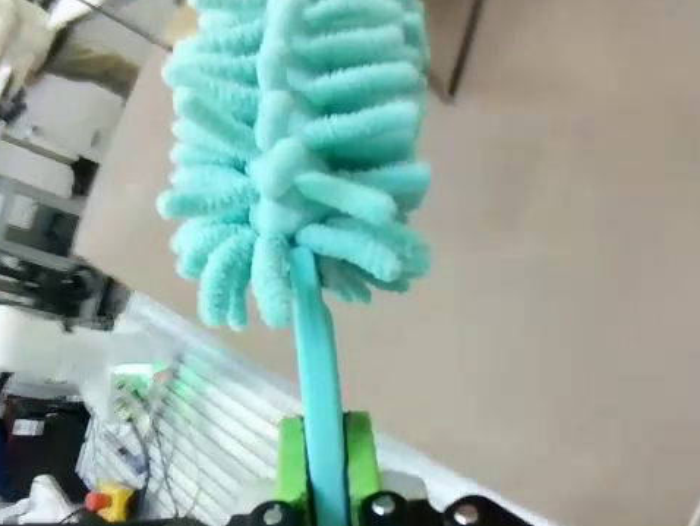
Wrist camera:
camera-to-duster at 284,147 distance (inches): 5.2
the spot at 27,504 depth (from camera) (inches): 38.1
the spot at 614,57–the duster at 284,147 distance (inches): 19.7
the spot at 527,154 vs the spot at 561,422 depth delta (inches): 3.1
